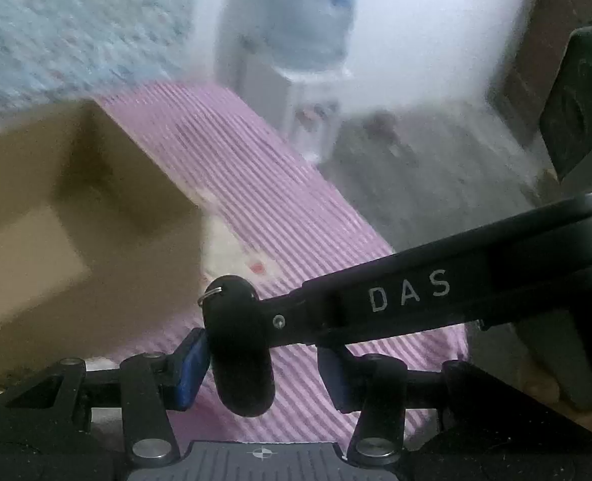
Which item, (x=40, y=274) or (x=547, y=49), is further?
(x=547, y=49)

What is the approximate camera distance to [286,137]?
115.8 centimetres

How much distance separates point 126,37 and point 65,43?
16.5 centimetres

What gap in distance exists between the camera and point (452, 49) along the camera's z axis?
169.5 centimetres

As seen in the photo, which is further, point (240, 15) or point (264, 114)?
point (264, 114)

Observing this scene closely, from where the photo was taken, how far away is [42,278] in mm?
278

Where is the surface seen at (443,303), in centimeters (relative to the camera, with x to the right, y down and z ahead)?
(3.2, 1.3, 7.7)

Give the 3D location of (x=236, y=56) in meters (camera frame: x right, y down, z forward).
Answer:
(-0.179, -0.587, 1.090)

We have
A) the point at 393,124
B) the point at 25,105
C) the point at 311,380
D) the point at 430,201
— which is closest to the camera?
the point at 311,380

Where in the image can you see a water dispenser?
(298, 49)

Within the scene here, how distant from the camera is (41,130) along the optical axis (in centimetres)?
29.3

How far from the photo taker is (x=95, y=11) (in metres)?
0.710

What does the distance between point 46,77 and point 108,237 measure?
73.5 centimetres

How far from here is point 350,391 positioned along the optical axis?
101mm

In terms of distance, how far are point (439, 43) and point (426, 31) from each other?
14.8 centimetres

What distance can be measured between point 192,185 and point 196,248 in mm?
170

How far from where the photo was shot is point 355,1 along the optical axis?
2.942 feet

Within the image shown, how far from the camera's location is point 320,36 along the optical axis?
3.101 feet
